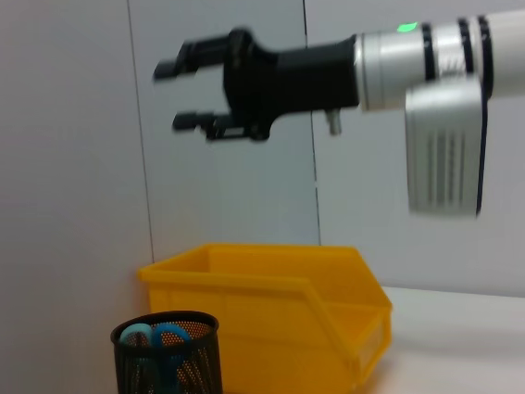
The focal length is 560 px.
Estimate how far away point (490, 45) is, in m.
0.382
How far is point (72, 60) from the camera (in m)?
0.521
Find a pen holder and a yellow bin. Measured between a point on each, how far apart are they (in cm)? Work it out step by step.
Pen holder: at (176, 374), depth ~ 39.5 cm
Yellow bin: at (304, 311), depth ~ 48.5 cm
Offset in the image plane ~ 10.5 cm
Depth offset = 48.5 - 39.5 = 9.0 cm
Total distance = sqrt(offset in the image plane**2 + depth offset**2) = sqrt(10.5**2 + 9.0**2) = 13.8 cm
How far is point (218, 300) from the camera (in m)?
0.528
